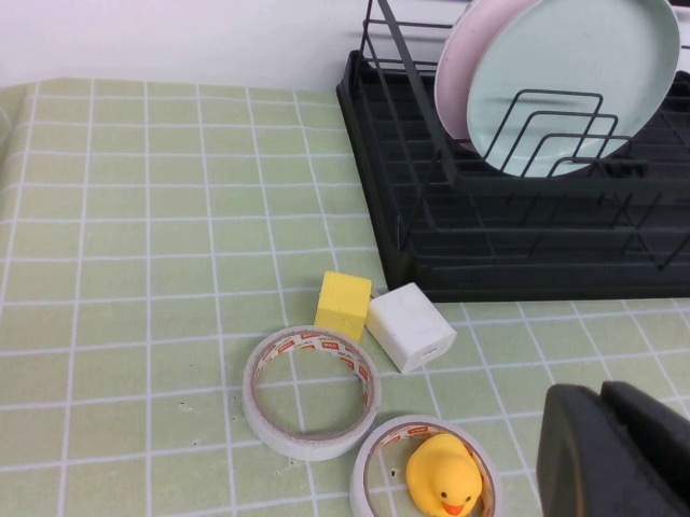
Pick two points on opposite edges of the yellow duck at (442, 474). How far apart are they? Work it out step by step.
Real size ≈ 4.7 cm
Edges: (405, 474), (481, 474)
Size in the image = 481 − 405 = 76 px
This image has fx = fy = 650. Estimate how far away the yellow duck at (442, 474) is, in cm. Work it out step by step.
Depth = focal length × real size ÷ size in the image = 650 × 4.7 ÷ 76 = 40.2 cm
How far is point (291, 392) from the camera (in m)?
0.454
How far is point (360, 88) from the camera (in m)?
0.668
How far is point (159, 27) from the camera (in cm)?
65.6
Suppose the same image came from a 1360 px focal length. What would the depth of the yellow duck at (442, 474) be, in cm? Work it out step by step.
Depth = focal length × real size ÷ size in the image = 1360 × 4.7 ÷ 76 = 84.1 cm
